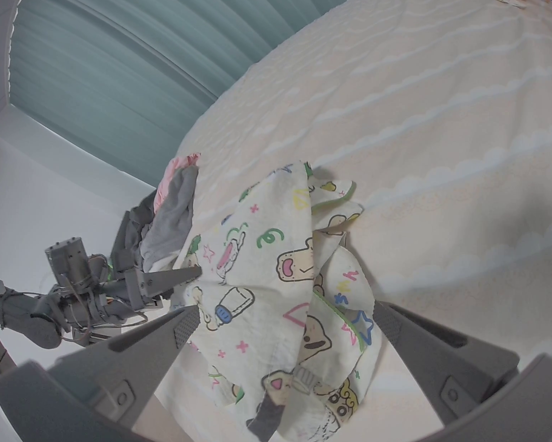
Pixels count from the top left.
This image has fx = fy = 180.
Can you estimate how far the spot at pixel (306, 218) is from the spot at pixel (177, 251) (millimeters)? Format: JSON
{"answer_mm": 382}

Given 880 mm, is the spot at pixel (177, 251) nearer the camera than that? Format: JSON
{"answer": true}

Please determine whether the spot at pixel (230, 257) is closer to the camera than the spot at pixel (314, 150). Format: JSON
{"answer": true}

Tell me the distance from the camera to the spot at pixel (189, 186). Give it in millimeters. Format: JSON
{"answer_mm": 526}

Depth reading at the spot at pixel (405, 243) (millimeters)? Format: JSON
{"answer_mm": 128}

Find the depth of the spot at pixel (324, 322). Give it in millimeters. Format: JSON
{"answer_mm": 129}

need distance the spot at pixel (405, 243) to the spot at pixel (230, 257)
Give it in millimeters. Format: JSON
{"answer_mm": 150}

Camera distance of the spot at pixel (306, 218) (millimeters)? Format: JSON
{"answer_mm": 146}

